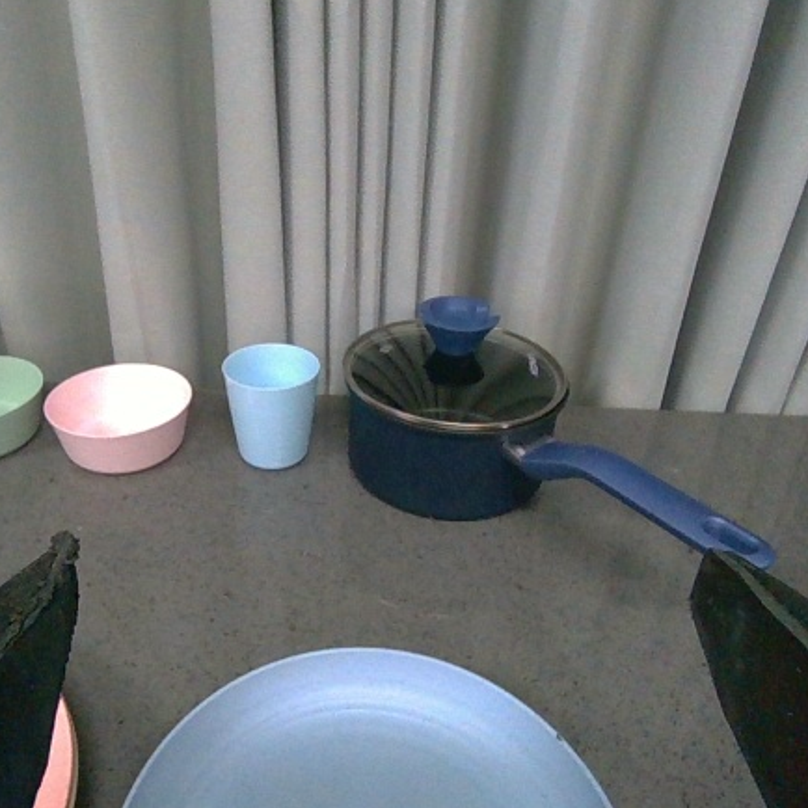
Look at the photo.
Guess how far the long handle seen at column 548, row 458 is from the lens. Report lengths in cm.
=> 46.5 centimetres
How should I move, left or right, to get my gripper in line with the long handle?
=> Right
